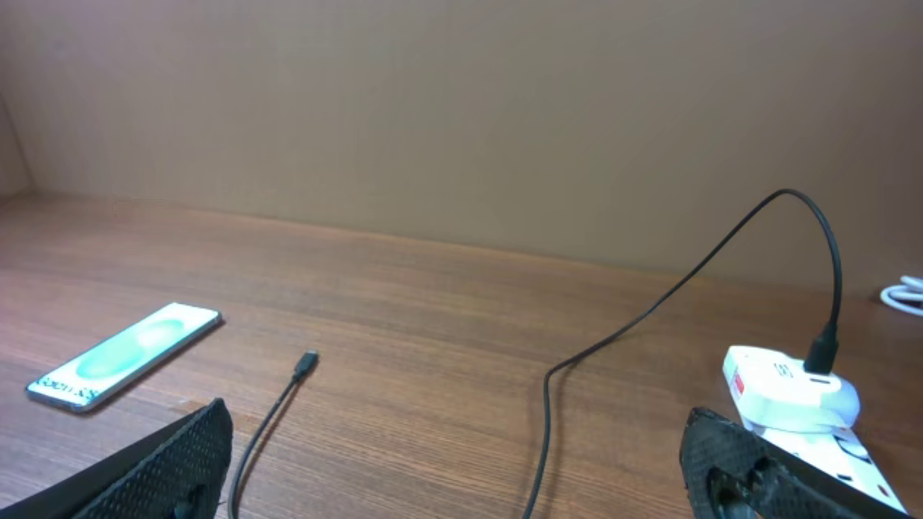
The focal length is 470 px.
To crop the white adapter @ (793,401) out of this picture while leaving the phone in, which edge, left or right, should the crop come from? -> right
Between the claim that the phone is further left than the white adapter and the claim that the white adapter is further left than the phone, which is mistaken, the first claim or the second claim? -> the second claim
